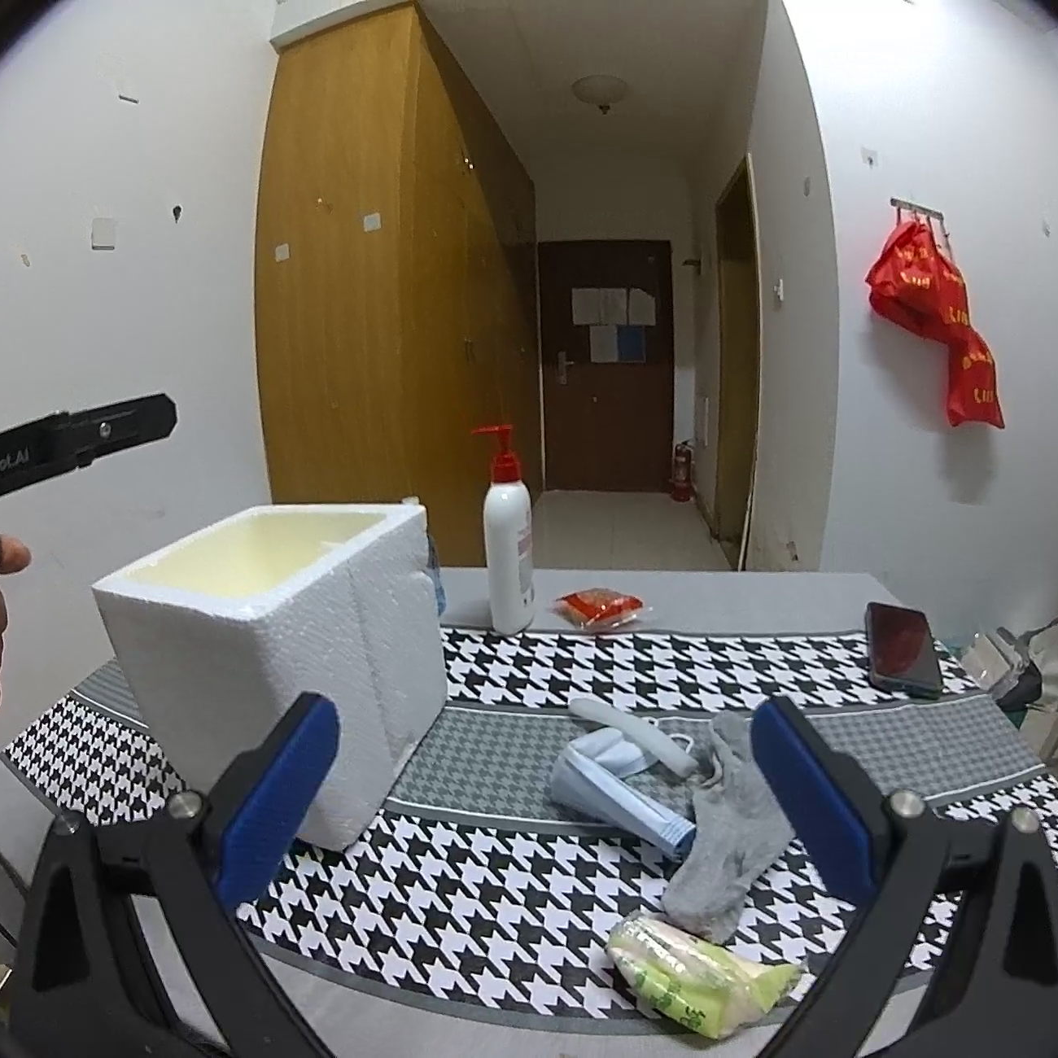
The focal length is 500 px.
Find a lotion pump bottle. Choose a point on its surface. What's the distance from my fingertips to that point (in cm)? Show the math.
Where the fingertips would meet: pixel (547, 691), depth ~ 12.9 cm
Lotion pump bottle: pixel (509, 554), depth ~ 46.1 cm
Forward = object depth - fingertip depth = 46.1 - 12.9 = 33.2 cm
Right of the fingertips ~ -3.3 cm
Down from the fingertips ~ -3.6 cm
Straight-line distance = sqrt(forward**2 + right**2 + down**2) = sqrt(33.2**2 + (-3.3)**2 + (-3.6)**2) = 33.6 cm
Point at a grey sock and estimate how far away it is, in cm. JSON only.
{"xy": [731, 823], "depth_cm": 25.3}
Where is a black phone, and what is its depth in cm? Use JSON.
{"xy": [903, 648], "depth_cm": 38.9}
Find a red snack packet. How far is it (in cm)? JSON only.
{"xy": [598, 609], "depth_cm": 49.0}
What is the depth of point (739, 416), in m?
2.58
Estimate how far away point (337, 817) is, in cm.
23.1
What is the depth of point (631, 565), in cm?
259.7
